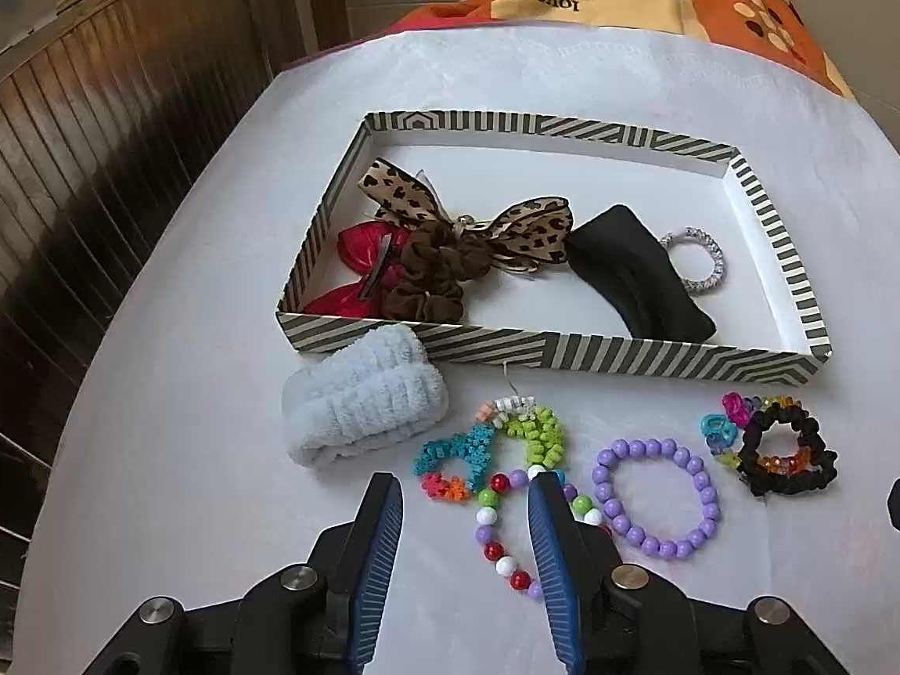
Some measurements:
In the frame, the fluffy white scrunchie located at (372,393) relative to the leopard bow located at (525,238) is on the left.
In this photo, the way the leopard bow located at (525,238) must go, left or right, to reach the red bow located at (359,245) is left.
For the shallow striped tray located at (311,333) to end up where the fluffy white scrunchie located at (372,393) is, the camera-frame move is 4cm right, 3cm down and 4cm back.
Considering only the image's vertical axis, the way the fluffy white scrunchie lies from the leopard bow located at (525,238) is down.
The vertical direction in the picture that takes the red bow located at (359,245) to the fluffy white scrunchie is down.
